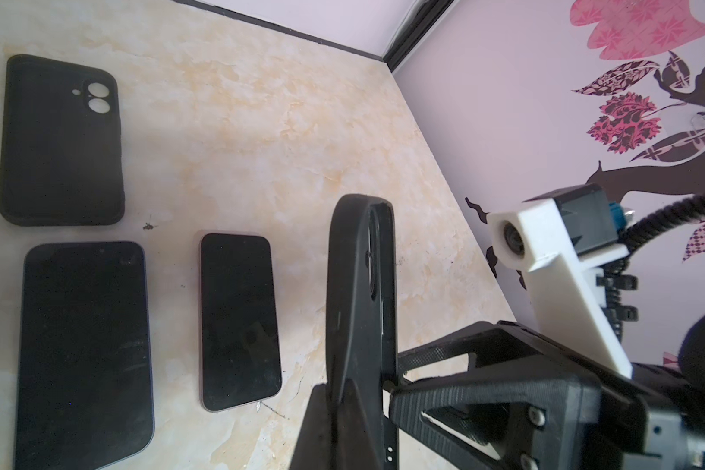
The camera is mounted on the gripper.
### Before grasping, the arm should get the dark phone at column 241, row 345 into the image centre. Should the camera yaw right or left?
left

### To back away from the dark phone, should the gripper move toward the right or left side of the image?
right

